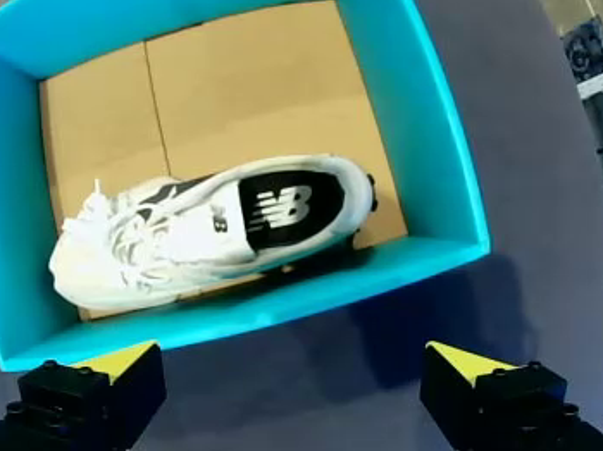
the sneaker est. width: 7.1 cm
